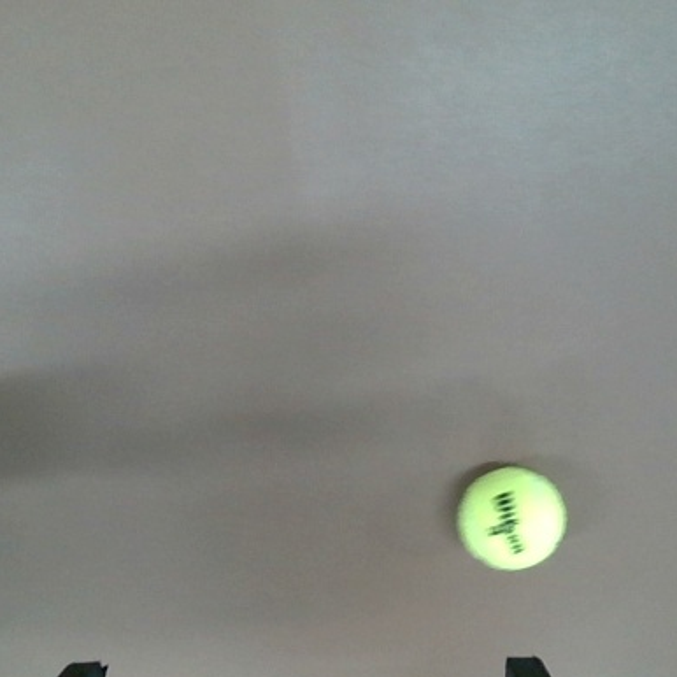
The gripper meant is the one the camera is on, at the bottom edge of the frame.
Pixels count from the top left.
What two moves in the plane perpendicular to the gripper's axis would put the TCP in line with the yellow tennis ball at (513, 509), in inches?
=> right: 4.6, down: 1.1
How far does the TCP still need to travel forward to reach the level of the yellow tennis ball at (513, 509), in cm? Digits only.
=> 27.4
